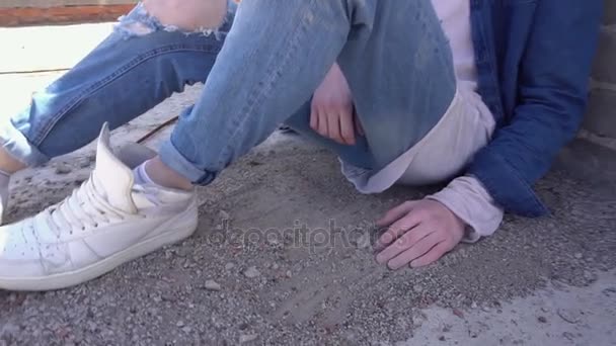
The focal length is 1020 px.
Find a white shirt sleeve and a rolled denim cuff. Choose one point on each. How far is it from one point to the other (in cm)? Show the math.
White shirt sleeve: at (471, 206), depth ~ 212.8 cm
Rolled denim cuff: at (183, 165), depth ~ 187.6 cm
Offset across the image ~ 57.7 cm
Depth offset = 212.8 - 187.6 = 25.2 cm
Total distance = sqrt(offset across the image**2 + depth offset**2) = sqrt(57.7**2 + 25.2**2) = 63.0 cm
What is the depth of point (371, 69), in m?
1.95
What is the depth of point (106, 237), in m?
1.97
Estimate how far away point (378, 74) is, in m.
1.96
